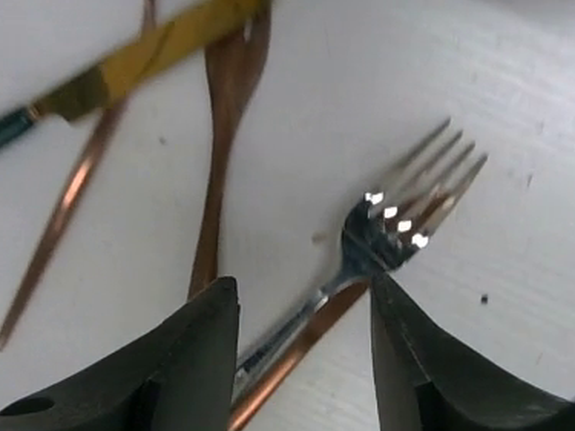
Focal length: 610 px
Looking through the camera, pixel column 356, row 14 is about 21.8 cm away.
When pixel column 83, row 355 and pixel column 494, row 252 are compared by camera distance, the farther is pixel column 83, row 355.
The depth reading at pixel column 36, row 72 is 24.1 cm.
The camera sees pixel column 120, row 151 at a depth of 23.8 cm.
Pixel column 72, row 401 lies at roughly 7.8 cm from the camera.
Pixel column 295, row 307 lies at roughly 23.3 cm from the camera.
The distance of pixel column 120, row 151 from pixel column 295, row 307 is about 9.1 cm.
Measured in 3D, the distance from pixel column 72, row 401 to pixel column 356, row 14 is 17.7 cm.
